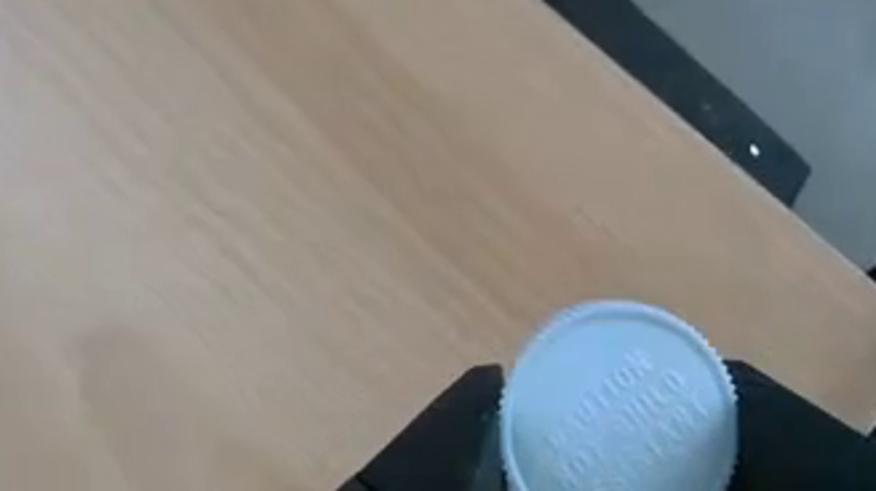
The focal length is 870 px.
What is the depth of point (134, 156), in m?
0.19
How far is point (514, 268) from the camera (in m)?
0.19
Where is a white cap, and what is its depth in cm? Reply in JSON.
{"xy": [618, 388], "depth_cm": 9.1}
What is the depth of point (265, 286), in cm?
18.8
